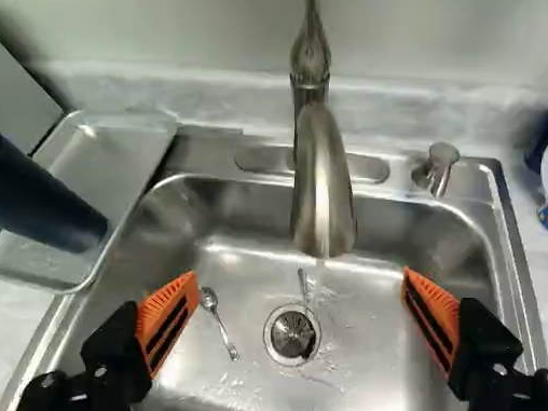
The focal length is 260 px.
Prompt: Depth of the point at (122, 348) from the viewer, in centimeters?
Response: approx. 11.2 centimetres

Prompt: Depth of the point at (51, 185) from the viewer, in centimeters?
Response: approx. 33.7 centimetres

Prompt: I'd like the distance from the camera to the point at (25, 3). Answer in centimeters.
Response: approx. 43.0 centimetres

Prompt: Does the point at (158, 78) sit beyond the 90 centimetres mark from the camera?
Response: nope

